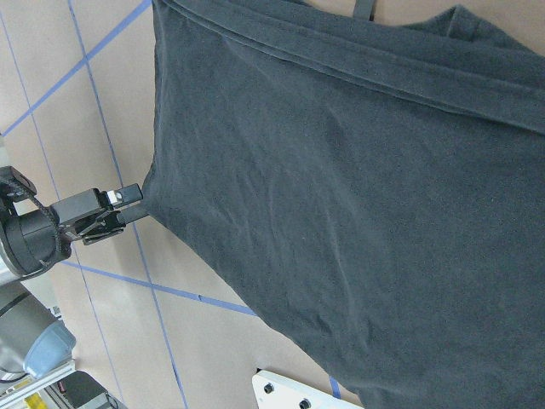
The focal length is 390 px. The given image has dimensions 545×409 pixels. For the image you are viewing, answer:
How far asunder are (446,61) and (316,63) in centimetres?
10.4

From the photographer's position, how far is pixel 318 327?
1.292ft

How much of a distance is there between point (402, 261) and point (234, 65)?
243 mm

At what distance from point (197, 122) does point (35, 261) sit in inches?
10.27

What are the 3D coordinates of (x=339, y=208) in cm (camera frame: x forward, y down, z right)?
(34.4, 0.4, 5.7)

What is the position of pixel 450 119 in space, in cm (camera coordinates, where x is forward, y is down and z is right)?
(25.8, -5.5, 11.6)

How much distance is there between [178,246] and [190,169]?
0.492 feet

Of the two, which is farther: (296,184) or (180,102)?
(180,102)

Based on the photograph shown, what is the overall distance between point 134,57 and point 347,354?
17.93 inches

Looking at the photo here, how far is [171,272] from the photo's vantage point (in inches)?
24.83

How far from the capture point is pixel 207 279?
55.3 cm

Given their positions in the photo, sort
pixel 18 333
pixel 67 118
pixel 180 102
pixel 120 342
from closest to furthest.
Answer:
pixel 180 102, pixel 18 333, pixel 67 118, pixel 120 342

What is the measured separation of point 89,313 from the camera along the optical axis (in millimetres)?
1058

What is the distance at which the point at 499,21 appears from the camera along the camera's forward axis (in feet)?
0.750

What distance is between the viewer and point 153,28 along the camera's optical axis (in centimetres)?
47.9

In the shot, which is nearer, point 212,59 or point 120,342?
point 212,59

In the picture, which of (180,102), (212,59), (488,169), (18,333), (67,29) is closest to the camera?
(488,169)

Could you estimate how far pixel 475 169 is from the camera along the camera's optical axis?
0.257m

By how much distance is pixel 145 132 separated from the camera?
569 millimetres

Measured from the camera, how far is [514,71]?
0.223 meters

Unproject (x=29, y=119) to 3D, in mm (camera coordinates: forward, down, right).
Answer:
(973, -207, -605)

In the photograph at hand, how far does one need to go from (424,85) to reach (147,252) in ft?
1.791

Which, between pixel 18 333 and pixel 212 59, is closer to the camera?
pixel 212 59
